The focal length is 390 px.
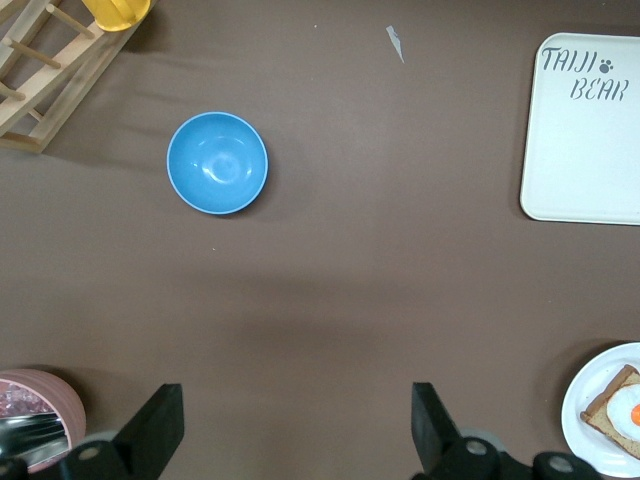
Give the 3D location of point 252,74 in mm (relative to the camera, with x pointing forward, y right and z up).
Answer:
(546, -100, 241)

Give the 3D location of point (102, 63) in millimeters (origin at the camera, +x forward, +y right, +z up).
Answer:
(529, -304, 249)

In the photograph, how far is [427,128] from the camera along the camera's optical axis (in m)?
0.559

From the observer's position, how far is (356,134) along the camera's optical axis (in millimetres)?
559

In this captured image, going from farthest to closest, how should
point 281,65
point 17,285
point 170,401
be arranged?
point 17,285, point 281,65, point 170,401

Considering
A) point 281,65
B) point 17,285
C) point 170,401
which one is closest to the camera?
point 170,401

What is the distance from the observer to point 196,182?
54.4cm

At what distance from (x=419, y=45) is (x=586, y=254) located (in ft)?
1.314

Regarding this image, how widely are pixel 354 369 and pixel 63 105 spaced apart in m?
0.570

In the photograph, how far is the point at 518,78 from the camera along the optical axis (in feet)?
1.808

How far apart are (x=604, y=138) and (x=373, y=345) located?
458mm

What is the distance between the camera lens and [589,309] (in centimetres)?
59.7

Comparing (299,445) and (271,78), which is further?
(299,445)

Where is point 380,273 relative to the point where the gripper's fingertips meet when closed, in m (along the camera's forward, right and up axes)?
(0.421, 0.097, 0.018)

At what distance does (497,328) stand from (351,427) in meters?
0.278

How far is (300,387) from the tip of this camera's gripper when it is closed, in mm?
472

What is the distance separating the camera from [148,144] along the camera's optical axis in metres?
0.557

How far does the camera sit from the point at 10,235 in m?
0.572

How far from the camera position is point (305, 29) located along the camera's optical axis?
21.22 inches

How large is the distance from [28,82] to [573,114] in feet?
2.395

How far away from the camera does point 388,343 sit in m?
0.600

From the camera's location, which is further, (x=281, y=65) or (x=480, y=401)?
(x=480, y=401)

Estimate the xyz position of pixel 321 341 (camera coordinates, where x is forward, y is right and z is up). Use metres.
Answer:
(0.598, -0.003, -0.150)

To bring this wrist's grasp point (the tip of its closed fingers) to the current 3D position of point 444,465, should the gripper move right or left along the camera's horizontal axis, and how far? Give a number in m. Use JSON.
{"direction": "right", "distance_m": 0.041}

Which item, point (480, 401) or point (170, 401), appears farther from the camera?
point (480, 401)

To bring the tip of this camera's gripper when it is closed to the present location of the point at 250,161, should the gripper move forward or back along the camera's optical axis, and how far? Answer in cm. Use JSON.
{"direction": "forward", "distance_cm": 38.2}

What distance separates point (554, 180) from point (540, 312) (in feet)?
0.663
